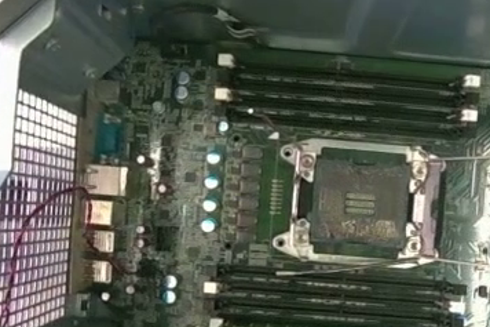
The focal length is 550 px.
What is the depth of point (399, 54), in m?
0.336
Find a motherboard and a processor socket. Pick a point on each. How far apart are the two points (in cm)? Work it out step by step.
Motherboard: pixel (293, 202), depth ≈ 33.6 cm
Processor socket: pixel (364, 197), depth ≈ 34.0 cm
Difference across the image ≈ 4.4 cm
Depth difference = 34.0 - 33.6 = 0.4 cm
Straight-line distance = √(difference across the image² + depth difference²) = √(4.4² + 0.4²) = 4.4 cm
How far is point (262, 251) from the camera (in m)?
0.342
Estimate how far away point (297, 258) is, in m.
0.342
